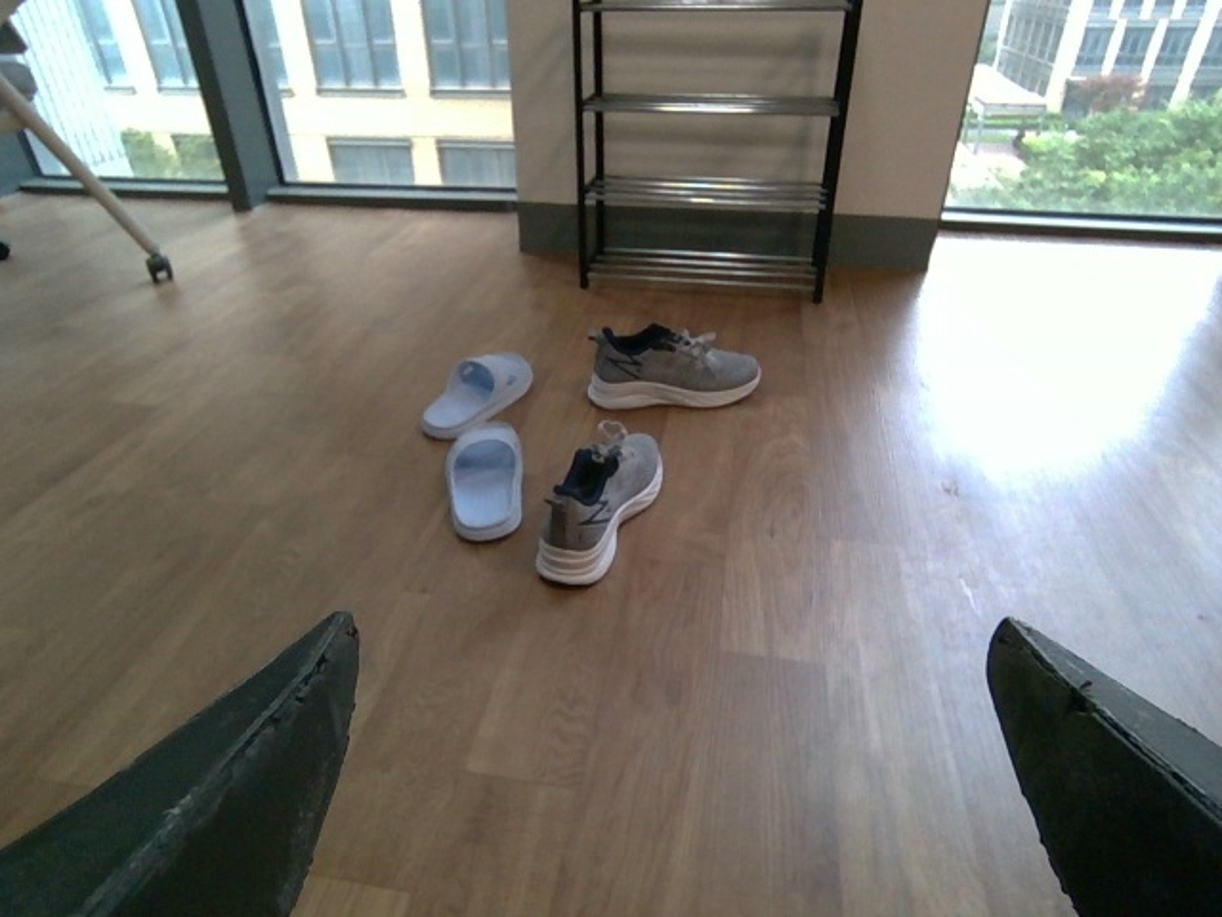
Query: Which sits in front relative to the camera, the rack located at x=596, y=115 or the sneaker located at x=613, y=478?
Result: The sneaker.
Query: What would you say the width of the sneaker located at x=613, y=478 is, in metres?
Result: 0.08 m.
